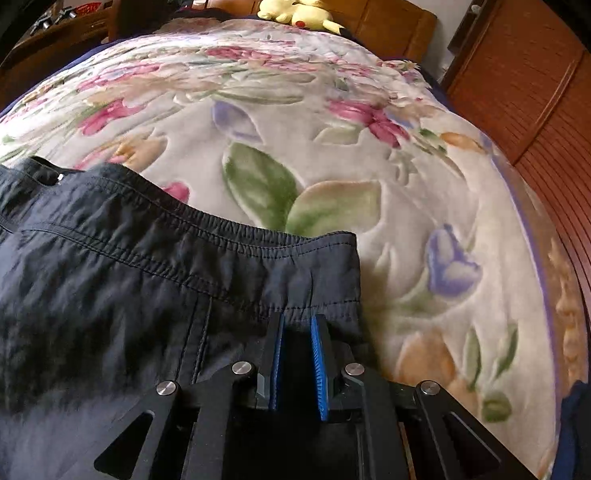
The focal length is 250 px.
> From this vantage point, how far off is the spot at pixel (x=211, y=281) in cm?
13.8
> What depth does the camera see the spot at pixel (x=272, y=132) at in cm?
27.4
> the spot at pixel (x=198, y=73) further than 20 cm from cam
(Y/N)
Y.
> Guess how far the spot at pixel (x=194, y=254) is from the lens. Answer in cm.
14.5
